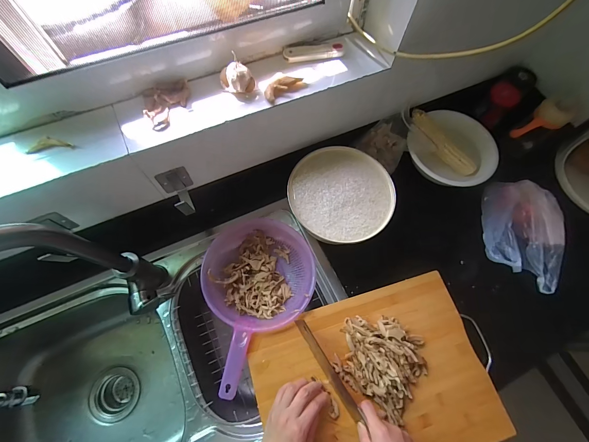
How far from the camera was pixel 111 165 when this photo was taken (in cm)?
46.0

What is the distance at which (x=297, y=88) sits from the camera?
0.46 meters

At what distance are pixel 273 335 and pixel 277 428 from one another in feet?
0.45

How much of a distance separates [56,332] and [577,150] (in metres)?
1.28

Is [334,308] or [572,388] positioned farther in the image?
[572,388]

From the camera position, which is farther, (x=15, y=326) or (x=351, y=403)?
(x=15, y=326)

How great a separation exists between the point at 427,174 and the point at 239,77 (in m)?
0.45

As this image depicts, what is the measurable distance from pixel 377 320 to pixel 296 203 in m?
0.26

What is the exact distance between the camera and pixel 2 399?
0.36m

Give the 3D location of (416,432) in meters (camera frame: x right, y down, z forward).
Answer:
(0.203, 0.352, 0.479)

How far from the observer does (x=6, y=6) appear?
33.3cm

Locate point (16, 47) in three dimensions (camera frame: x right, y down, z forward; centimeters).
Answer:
(-33.1, -20.6, 34.3)

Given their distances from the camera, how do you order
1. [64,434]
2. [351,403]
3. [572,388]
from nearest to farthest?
[351,403] < [64,434] < [572,388]

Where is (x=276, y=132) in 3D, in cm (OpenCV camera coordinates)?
(-3.6, -18.1, 59.0)

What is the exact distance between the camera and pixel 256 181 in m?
0.69

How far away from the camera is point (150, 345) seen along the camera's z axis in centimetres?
69.0

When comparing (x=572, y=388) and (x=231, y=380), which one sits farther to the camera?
(x=572, y=388)

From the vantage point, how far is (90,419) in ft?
2.08

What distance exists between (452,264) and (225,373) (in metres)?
0.50

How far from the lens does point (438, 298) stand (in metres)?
0.55

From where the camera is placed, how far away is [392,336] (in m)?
0.50

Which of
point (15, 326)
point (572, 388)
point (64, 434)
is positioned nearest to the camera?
point (15, 326)

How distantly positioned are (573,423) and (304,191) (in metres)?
1.57
